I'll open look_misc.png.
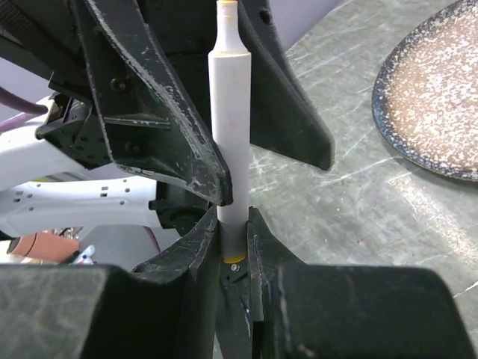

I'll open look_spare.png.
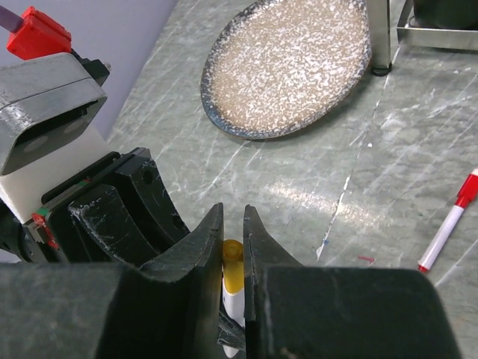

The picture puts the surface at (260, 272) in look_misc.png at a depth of 0.072 m.
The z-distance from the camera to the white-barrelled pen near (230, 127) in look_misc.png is 0.102 m.
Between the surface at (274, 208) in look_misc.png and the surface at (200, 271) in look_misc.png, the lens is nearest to the surface at (200, 271) in look_misc.png.
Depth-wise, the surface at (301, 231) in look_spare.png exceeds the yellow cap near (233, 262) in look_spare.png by 0.217 m.
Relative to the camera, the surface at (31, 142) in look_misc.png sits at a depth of 0.256 m.
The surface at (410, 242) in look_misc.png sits 0.330 m from the camera.
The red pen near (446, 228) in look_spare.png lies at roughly 0.274 m from the camera.
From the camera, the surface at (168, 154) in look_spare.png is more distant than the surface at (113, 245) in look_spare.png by 0.371 m.
